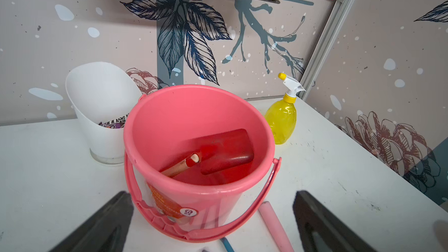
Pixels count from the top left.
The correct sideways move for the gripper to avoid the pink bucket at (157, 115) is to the right.
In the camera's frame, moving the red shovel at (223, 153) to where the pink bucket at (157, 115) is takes 0.11 m left, 0.06 m up and 0.01 m forward.
